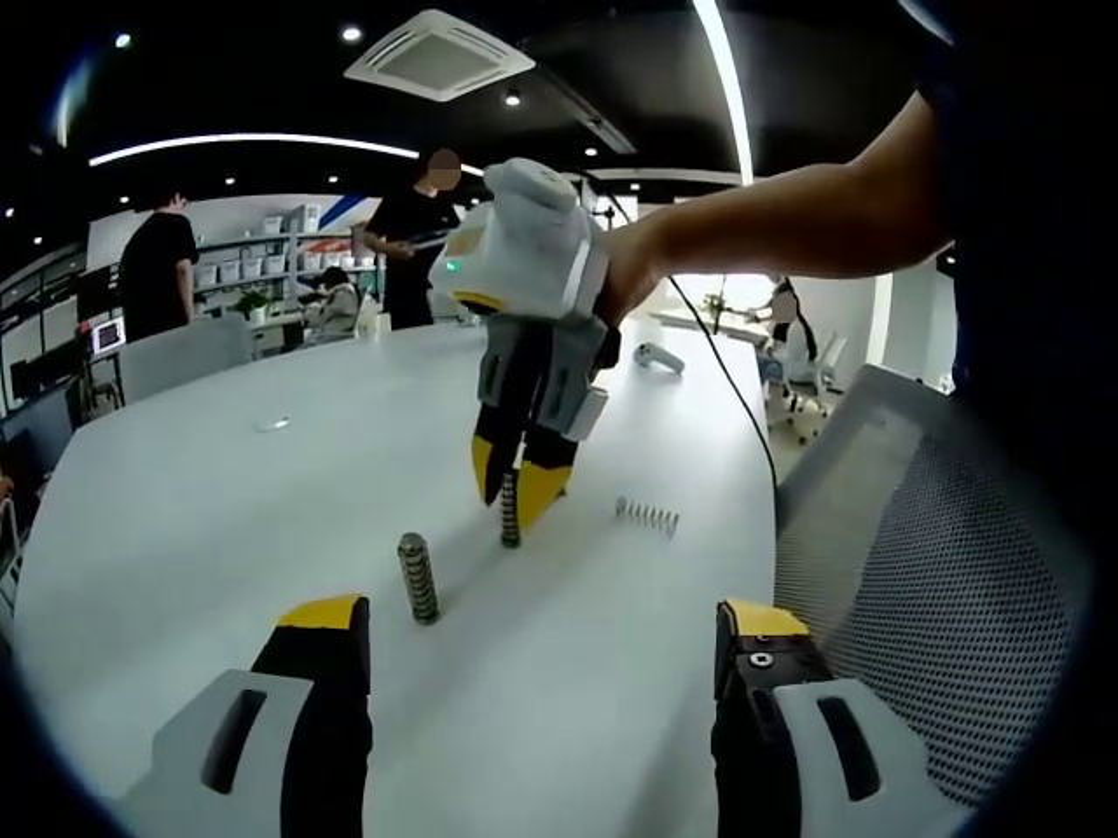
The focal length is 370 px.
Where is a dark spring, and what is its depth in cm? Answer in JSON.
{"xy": [509, 508], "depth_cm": 24.1}
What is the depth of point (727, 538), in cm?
26.9
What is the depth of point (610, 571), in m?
0.235
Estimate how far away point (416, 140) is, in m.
3.283
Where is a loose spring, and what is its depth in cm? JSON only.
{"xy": [647, 512], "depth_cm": 30.3}
